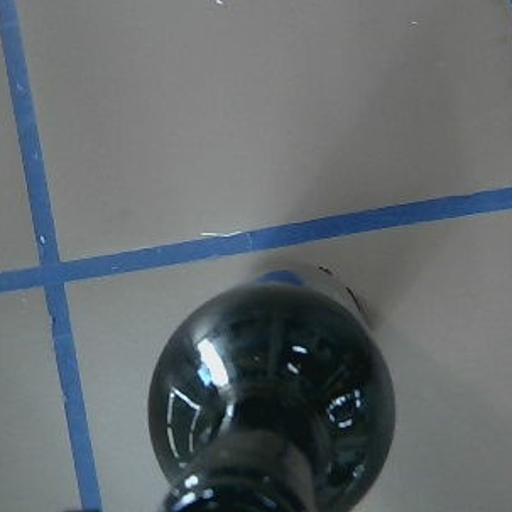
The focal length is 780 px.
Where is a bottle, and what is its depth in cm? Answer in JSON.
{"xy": [271, 394], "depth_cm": 19.5}
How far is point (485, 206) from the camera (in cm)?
36.8
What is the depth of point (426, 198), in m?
0.370
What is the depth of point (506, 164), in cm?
36.6
